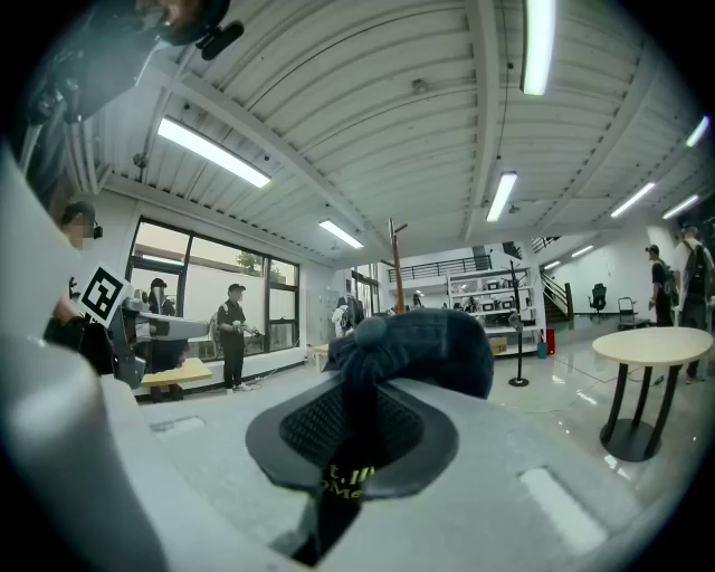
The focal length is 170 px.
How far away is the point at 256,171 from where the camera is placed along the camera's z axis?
128.3 cm

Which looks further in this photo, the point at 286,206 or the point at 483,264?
the point at 483,264

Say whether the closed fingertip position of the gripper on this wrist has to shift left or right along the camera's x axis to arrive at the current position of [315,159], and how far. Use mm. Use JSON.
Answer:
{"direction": "left", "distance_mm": 478}

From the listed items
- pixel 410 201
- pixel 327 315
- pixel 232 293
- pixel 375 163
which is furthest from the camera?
pixel 327 315

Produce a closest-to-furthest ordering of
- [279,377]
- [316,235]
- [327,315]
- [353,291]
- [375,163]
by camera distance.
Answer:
[375,163] → [279,377] → [316,235] → [327,315] → [353,291]

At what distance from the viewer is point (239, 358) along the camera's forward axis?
87.69 inches

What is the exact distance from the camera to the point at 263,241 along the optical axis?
10.225 ft

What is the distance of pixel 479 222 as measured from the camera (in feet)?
9.803

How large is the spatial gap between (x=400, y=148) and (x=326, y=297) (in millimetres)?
3411

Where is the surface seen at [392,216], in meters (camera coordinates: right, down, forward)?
(0.619, -1.333, 2.899)

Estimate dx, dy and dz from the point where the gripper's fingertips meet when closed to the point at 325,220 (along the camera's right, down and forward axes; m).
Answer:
(-0.475, -1.054, 2.226)

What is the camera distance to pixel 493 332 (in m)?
2.794

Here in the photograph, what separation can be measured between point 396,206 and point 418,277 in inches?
212.50

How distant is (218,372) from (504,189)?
4886mm

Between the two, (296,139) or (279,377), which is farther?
(279,377)

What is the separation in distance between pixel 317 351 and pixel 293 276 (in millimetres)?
2745

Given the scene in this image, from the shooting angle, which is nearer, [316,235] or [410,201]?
[410,201]

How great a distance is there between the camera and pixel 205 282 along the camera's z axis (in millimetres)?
2310

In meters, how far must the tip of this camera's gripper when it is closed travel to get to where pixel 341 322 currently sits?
3.758

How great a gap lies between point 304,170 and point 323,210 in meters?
1.046

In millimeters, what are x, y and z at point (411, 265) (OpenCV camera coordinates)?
(2485, -1122, 7667)

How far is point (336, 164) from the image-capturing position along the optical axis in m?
1.710

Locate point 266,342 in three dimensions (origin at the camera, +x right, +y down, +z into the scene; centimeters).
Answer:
(-199.5, 115.2, 329.9)

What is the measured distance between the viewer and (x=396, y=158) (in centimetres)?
163.9

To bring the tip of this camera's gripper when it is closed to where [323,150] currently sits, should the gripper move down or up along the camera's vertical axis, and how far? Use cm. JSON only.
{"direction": "up", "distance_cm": 154.5}

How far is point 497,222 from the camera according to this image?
9.566 feet

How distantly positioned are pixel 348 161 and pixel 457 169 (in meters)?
1.401
